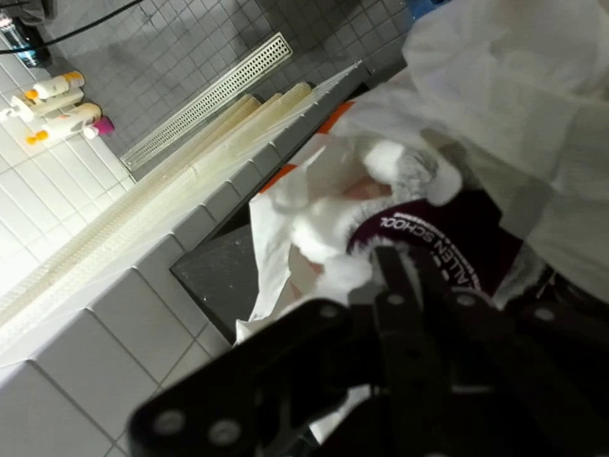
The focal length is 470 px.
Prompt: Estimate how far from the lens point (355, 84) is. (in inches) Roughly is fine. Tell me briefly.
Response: In this image, the depth of point (355, 84) is roughly 48 in.

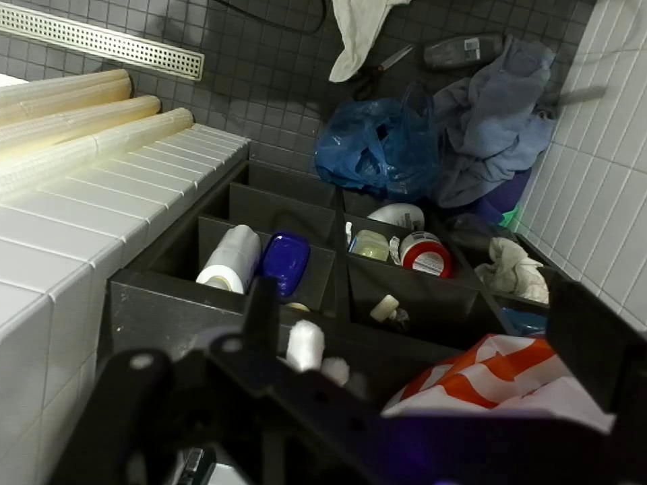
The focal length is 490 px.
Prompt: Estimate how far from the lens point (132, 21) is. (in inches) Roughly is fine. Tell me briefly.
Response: In this image, the depth of point (132, 21) is roughly 52 in.

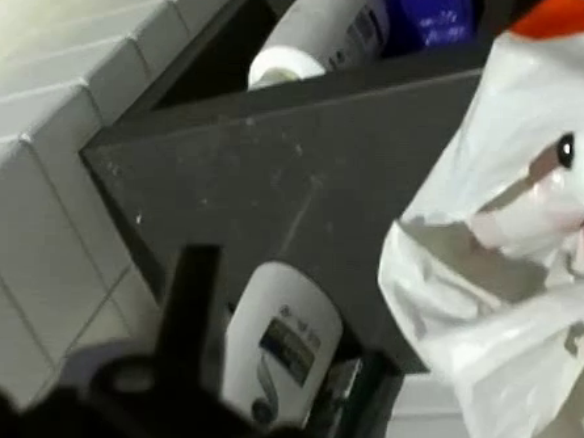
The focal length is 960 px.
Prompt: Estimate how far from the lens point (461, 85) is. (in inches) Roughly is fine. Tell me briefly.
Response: In this image, the depth of point (461, 85) is roughly 21 in.

